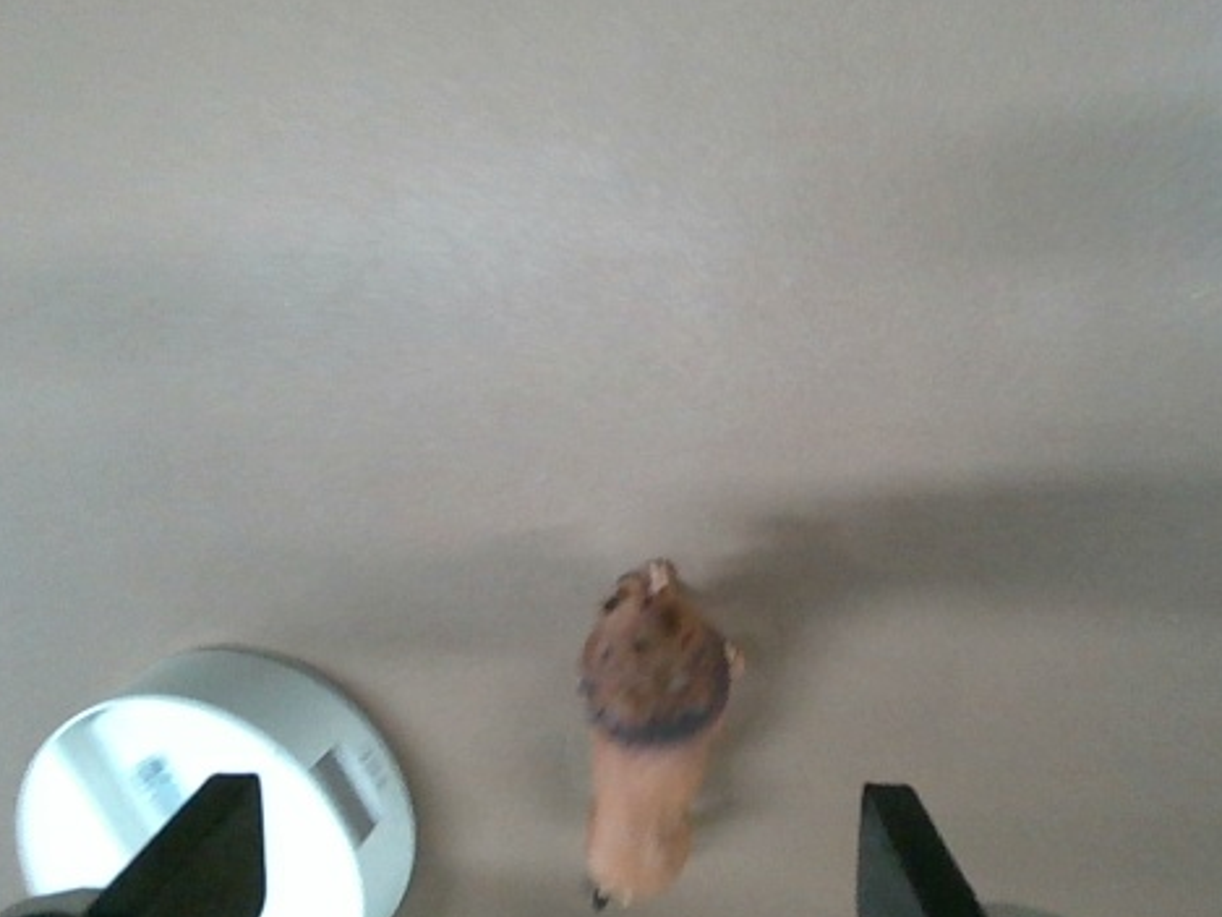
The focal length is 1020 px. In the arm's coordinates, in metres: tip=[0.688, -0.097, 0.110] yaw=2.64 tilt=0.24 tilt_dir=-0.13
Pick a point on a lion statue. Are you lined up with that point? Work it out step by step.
Lion statue: at (654, 724)
Going straight down, the gripper lands at: (636, 705)
Error right in the picture ≈ 0.003 m
Error up in the picture ≈ -0.005 m
Picture right, in the arm's axes = (cos(yaw), sin(yaw)) = (cos(2.64), sin(2.64)) = (-0.877, 0.481)
Picture up, in the arm's axes = (-sin(yaw), cos(yaw)) = (-0.481, -0.877)
Move = error right × picture right + error up × picture up = 0.003 × (-0.877, 0.481) + (-0.005) × (-0.481, -0.877) = (0.000, 0.006) m
Goal = tip + move = (0.688, -0.097) + (0.000, 0.006) = (0.688, -0.091) m
Length of the move = √(0.000² + 0.006²) = 0.006 m
Lined up (within 0.02 m)? 0.006 < 0.02, so yes
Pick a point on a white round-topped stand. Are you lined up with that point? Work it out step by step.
White round-topped stand: at (312, 863)
Going straight down, the gripper lands at: (636, 705)
Error right in the picture ≈ -0.106 m
Error up in the picture ≈ -0.074 m
Picture right, in the arm's axes = (cos(yaw), sin(yaw)) = (cos(2.64), sin(2.64)) = (-0.877, 0.481)
Picture up, in the arm's axes = (-sin(yaw), cos(yaw)) = (-0.481, -0.877)
Move = error right × picture right + error up × picture up = -0.106 × (-0.877, 0.481) + (-0.074) × (-0.481, -0.877) = (0.129, 0.014) m
Goal = tip + move = (0.688, -0.097) + (0.129, 0.014) = (0.817, -0.083) m
Length of the move = √(0.129² + 0.014²) = 0.130 m
Lined up (within 0.02 m)? 0.130 ≥ 0.02, so no
